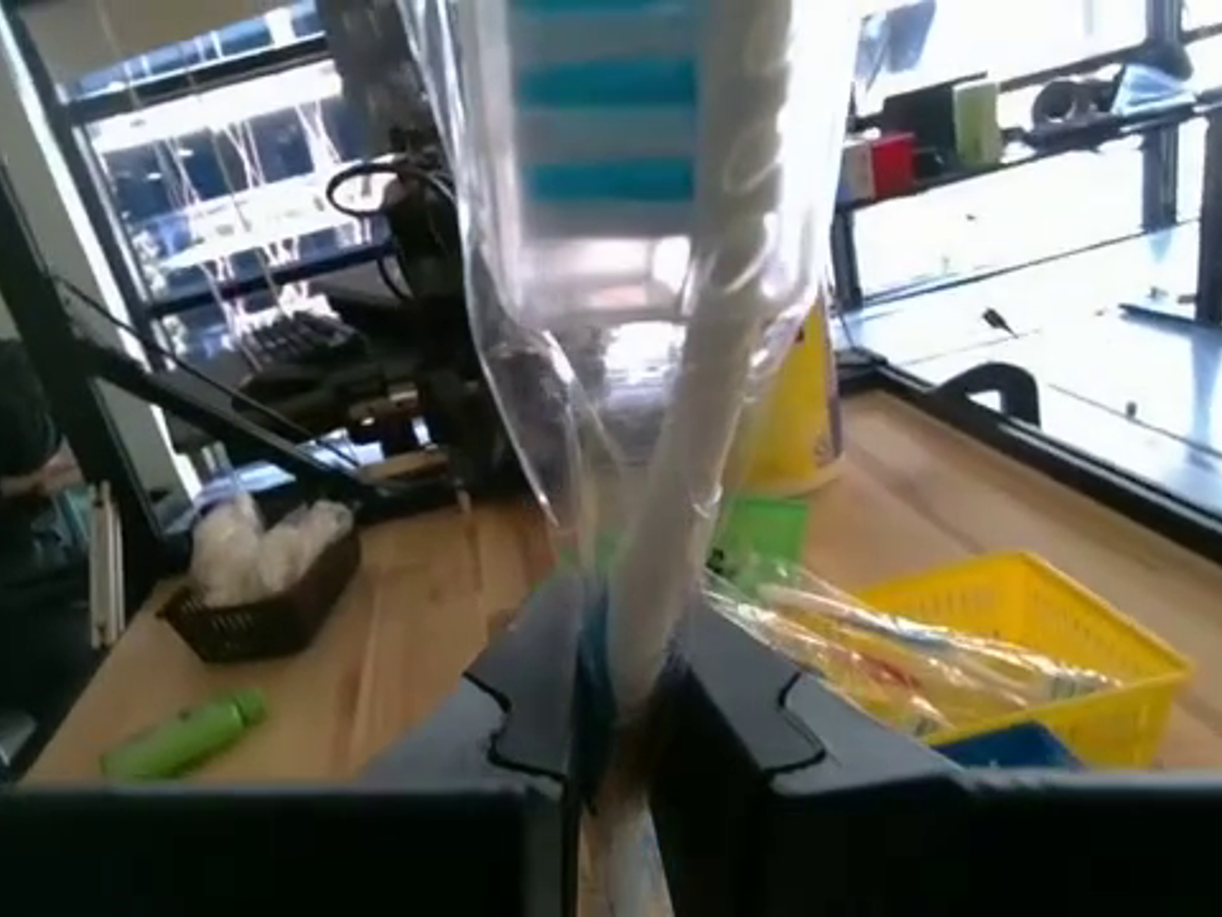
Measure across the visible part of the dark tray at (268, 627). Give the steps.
True size ≈ 12.4 cm
Opposite edges: (186, 639), (347, 582)
Apparent size = √((347 - 186)² + (639 - 582)²) = 171 px
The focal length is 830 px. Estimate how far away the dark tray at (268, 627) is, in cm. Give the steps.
Distance from the camera = focal length · true size / apparent size = 830 · 12.4 / 171 = 60.2 cm
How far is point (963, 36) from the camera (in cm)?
338.6
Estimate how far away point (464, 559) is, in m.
0.679
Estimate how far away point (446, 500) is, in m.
0.800
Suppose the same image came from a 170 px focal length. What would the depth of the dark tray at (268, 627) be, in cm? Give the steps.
Distance from the camera = focal length · true size / apparent size = 170 · 12.4 / 171 = 12.3 cm
